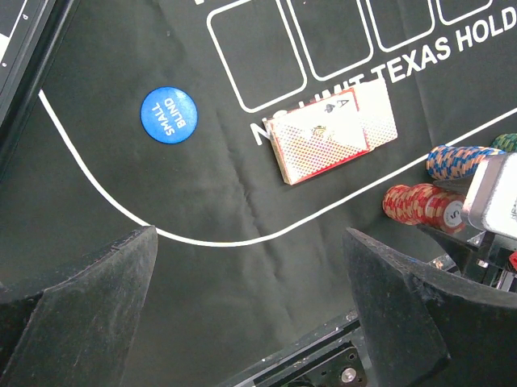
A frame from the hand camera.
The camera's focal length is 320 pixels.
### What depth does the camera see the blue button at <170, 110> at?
11.0 inches.

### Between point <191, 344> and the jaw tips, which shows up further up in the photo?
The jaw tips.

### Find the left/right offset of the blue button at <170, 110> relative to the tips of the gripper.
2.8 inches to the left.

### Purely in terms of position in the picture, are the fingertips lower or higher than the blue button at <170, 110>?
Lower.

